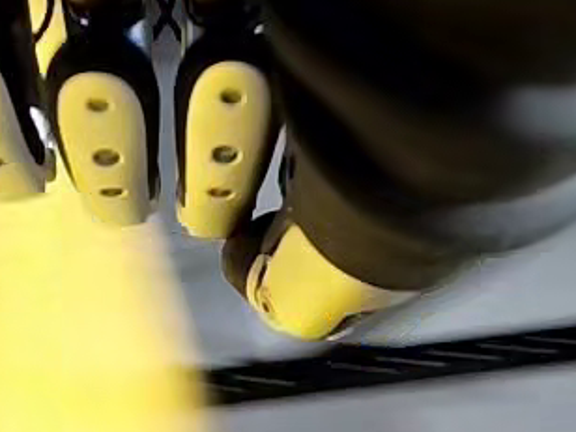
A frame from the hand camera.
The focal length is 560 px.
[request] Estimate depth: pixel (322, 279).
[reply] 84 millimeters.
[request] I'd like to know how much farther pixel (4, 429) is than pixel (374, 227) from where the camera is.
[reply] 33 millimeters.
[request] Tell me the distance from the viewpoint to pixel (260, 98).
[reply] 89 millimeters.
[request] Pixel (247, 72) or pixel (72, 187), which one's closer?
[reply] Pixel (247, 72).
[request] Find the distance between pixel (244, 57) and the camera.
[reply] 85 millimeters.
[request] Distance from pixel (244, 57) to pixel (247, 72)?
[reply] 2 millimeters.
